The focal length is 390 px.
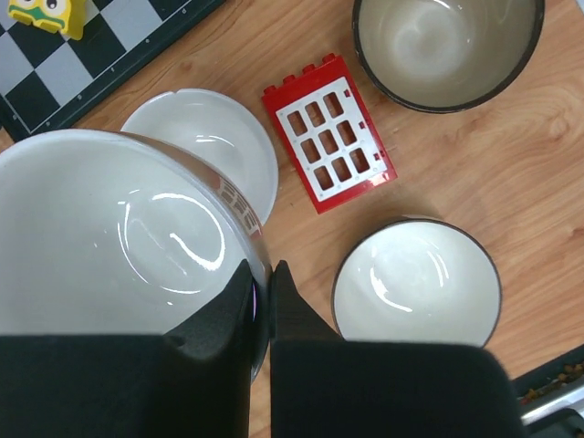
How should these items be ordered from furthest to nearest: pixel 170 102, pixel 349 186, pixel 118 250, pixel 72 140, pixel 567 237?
pixel 567 237 → pixel 349 186 → pixel 170 102 → pixel 118 250 → pixel 72 140

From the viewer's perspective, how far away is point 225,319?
87 mm

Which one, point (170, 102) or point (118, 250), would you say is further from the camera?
point (170, 102)

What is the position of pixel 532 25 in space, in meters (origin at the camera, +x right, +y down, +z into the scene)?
(0.143, -0.115, 0.234)

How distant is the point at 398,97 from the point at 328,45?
88mm

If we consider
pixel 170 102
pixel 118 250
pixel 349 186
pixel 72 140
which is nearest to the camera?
pixel 72 140

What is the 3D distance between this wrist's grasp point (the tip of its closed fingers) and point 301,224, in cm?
18.0

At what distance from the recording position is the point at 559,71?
0.957 ft

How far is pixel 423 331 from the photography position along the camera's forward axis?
0.961ft

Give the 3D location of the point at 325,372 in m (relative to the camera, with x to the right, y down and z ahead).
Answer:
(0.003, 0.013, 0.032)

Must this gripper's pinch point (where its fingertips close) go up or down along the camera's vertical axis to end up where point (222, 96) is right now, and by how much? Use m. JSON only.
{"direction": "up", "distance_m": 0.097}

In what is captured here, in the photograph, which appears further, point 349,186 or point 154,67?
point 154,67

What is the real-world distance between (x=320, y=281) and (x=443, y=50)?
0.201 metres

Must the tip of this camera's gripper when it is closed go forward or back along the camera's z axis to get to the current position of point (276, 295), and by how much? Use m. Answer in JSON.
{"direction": "back", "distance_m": 0.044}

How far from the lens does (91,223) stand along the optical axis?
16.8 centimetres

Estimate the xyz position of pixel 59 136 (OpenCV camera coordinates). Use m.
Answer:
(-0.072, -0.026, 0.119)

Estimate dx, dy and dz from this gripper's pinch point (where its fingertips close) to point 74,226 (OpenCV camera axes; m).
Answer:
(-0.083, -0.015, 0.015)

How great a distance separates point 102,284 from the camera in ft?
0.569

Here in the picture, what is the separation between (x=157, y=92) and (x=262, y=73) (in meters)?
0.088

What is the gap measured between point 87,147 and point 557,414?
409 millimetres

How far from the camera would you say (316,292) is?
0.336 metres

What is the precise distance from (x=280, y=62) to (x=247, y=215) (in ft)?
0.699

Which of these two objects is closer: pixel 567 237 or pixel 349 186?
pixel 349 186

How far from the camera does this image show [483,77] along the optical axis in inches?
10.23

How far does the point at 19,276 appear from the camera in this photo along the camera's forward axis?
0.496ft

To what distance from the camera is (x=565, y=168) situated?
303mm

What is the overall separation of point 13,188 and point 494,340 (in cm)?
35.0
